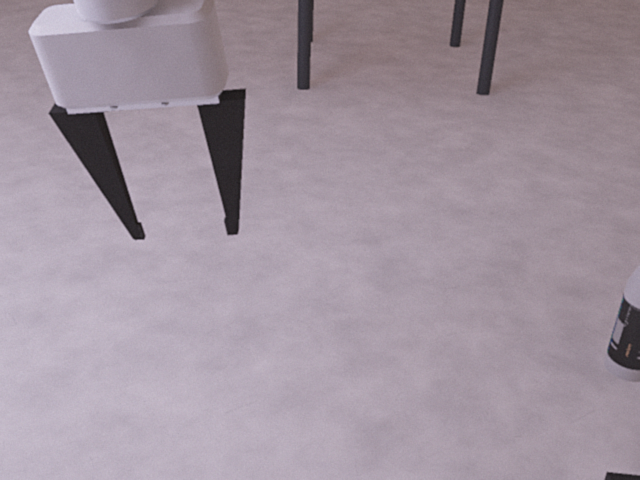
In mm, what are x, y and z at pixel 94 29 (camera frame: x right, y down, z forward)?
(-134, -125, 421)

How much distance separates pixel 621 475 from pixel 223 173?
15.09 inches

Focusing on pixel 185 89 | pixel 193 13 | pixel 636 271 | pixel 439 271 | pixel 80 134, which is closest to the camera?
pixel 193 13

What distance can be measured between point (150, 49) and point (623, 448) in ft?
1.728

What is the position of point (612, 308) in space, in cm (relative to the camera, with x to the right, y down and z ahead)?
(34.2, 8.0, 82.9)

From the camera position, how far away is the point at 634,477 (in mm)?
550

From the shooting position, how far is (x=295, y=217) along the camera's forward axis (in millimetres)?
1000

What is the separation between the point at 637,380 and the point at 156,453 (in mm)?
476

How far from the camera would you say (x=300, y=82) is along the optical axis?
1.480 m

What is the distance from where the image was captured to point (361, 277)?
871 mm

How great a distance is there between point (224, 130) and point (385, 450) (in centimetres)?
32.5

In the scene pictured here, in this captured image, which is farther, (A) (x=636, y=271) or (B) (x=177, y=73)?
(A) (x=636, y=271)

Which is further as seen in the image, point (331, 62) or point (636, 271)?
point (331, 62)

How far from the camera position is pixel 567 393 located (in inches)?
27.55

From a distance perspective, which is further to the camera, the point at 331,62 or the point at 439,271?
the point at 331,62

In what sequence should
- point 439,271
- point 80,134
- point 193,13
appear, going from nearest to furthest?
point 193,13, point 80,134, point 439,271

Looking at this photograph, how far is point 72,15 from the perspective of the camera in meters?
0.431

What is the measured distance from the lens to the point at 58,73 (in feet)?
1.442

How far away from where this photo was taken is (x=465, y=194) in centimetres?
107.9

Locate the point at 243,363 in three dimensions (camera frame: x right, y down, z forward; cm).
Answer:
(-7.8, 12.6, 72.5)

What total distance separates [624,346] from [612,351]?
1.8cm

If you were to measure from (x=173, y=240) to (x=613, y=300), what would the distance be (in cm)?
55.5

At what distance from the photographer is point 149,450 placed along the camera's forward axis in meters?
0.621
